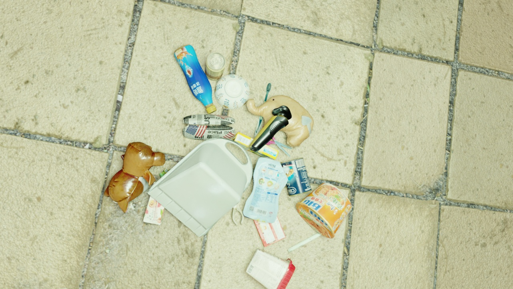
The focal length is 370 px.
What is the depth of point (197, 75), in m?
1.109
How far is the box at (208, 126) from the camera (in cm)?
114.4
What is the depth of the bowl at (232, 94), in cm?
116.2
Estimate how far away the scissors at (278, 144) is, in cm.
118.2
